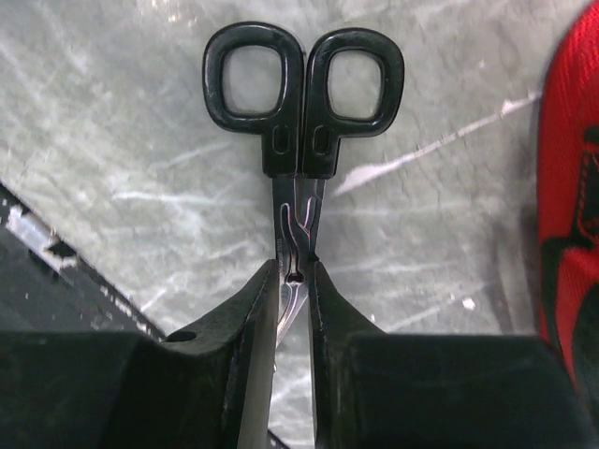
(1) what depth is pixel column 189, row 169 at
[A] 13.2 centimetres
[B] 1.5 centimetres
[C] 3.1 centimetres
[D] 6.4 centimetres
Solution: [A] 13.2 centimetres
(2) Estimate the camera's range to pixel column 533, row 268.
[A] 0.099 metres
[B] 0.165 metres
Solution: [B] 0.165 metres
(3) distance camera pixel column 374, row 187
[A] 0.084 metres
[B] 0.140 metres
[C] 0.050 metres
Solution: [B] 0.140 metres
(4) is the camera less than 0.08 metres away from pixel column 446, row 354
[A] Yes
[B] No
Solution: [A] Yes
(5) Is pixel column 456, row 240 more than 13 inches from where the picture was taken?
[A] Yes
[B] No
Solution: [B] No
